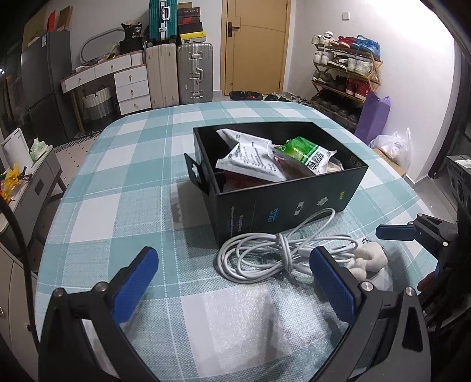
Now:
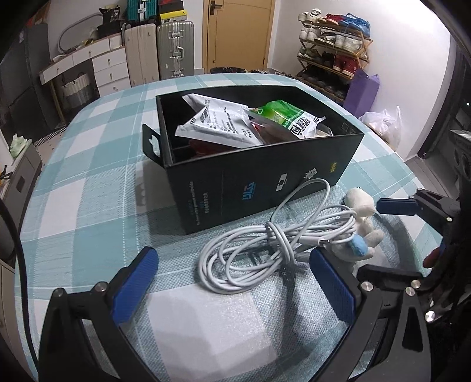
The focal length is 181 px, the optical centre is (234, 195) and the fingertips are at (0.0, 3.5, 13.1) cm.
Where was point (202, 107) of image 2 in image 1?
[236, 144]
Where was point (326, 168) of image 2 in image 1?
[336, 196]
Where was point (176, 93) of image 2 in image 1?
[210, 126]
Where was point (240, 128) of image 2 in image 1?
[267, 162]
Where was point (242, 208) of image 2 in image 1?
[266, 228]
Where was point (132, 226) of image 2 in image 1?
[170, 239]
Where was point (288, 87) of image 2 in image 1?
[305, 122]
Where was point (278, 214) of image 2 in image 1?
[295, 234]
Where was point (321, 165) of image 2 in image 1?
[331, 194]
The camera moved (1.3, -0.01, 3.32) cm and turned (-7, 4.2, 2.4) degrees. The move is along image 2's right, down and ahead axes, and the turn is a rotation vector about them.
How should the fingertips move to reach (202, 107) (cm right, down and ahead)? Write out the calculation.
Same point in image 1: (236, 144)
Lens distortion: too large to triangulate
Depth ≈ 14.5 cm
Right of the camera ≈ -2.8 cm
Down from the camera ≈ -7.7 cm
Offset = (right, down, depth) - fingertips = (-2.8, -7.7, 14.5) - (0.0, 3.5, 13.1) = (-2.8, -11.2, 1.4) cm
Between the fingers? no
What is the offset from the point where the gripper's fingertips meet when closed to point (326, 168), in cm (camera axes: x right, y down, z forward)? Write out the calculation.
Same point in image 1: (336, 196)
Lens distortion: too large to triangulate
Depth ≈ 15.1 cm
Right of the camera ≈ 8.6 cm
Down from the camera ≈ -2.5 cm
Offset = (right, down, depth) - fingertips = (8.6, -2.5, 15.1) - (0.0, 3.5, 13.1) = (8.6, -6.0, 2.0) cm
Between the fingers? no
